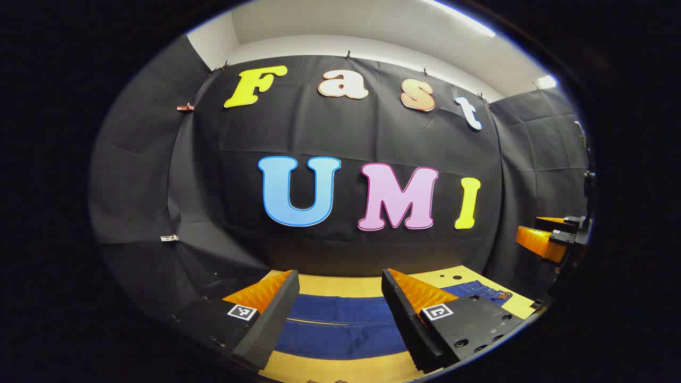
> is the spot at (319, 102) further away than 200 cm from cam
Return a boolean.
false
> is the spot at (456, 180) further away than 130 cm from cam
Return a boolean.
false
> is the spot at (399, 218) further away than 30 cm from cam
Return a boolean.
true
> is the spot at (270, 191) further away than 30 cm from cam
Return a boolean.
true
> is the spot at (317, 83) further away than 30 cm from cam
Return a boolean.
true
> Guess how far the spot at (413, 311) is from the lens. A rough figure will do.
7 cm
